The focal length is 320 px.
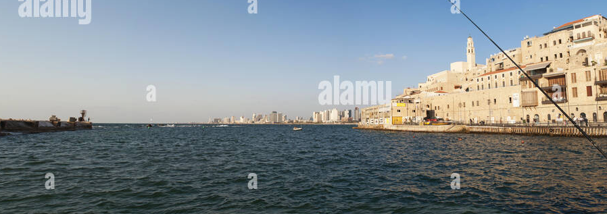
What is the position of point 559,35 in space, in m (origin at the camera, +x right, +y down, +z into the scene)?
(56.75, -15.99, 63.02)

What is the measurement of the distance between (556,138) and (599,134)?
4786mm

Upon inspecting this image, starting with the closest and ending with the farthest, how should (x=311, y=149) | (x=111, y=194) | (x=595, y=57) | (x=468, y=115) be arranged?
1. (x=111, y=194)
2. (x=311, y=149)
3. (x=595, y=57)
4. (x=468, y=115)

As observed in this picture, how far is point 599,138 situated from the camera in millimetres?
33507

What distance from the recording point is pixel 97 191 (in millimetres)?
13477

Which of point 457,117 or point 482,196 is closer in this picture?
point 482,196

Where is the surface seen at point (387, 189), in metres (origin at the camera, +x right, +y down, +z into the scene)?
(3.39, 3.28, 12.04)

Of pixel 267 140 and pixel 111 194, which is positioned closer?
pixel 111 194

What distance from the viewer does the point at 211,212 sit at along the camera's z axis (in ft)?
33.1

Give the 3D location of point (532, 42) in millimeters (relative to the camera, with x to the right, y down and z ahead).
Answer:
(54917, -15470, 69080)

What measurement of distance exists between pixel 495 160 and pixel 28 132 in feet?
285

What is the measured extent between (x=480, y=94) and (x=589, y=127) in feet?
102

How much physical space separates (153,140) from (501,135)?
52986 mm

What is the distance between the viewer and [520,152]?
23062mm

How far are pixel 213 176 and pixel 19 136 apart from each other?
60.8 meters

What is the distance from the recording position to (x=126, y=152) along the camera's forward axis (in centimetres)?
3085

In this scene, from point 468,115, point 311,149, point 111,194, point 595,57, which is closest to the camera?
point 111,194

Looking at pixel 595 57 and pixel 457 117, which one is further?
pixel 457 117

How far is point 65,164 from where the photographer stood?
22143 millimetres

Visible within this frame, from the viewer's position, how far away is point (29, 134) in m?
70.4

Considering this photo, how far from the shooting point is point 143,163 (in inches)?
872

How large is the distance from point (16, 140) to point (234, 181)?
5089cm

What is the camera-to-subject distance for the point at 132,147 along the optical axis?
3681cm
